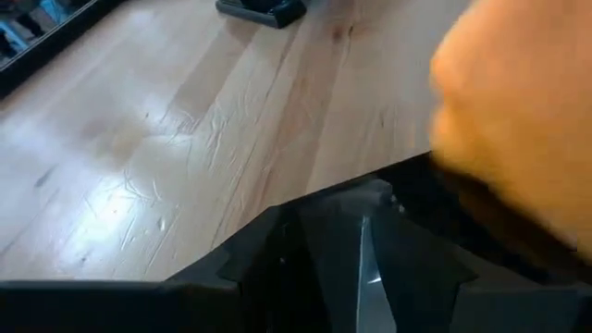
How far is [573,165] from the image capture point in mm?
75

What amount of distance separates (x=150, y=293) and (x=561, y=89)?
9.7cm

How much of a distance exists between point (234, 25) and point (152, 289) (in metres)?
0.26

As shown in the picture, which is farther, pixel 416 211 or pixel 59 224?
pixel 59 224

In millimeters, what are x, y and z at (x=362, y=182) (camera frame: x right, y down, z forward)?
(26, 6, 120)

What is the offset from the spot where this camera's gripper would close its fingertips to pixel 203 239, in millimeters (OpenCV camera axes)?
(-50, 11, 17)

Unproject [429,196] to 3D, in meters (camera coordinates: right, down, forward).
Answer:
(0.048, 0.010, 0.108)

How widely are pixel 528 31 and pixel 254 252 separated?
8.9 cm

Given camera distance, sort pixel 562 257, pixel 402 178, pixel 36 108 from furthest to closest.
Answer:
pixel 36 108, pixel 402 178, pixel 562 257

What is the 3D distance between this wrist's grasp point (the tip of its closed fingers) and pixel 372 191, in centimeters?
2.2

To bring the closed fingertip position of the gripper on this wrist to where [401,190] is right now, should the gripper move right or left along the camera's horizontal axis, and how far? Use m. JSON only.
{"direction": "right", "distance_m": 0.029}

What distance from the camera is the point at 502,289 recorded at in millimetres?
52

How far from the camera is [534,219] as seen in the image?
0.288ft

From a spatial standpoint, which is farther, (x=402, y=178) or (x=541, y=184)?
(x=402, y=178)

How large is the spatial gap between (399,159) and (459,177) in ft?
0.08

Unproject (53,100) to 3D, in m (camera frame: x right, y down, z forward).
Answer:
(-0.219, -0.061, 0.265)

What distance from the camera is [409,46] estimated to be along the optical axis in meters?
0.17

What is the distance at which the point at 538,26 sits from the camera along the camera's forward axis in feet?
0.24

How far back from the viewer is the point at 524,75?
0.256ft

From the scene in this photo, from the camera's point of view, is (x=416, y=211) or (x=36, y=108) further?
(x=36, y=108)

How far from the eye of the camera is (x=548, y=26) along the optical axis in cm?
7.3

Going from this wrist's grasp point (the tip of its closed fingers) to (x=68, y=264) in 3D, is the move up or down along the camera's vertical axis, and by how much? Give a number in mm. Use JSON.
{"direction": "down", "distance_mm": 26}

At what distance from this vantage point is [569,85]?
7.2cm

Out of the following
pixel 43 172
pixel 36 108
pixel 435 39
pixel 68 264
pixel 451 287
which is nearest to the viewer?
pixel 451 287

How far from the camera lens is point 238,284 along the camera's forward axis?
0.06 meters

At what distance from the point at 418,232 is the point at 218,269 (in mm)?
54
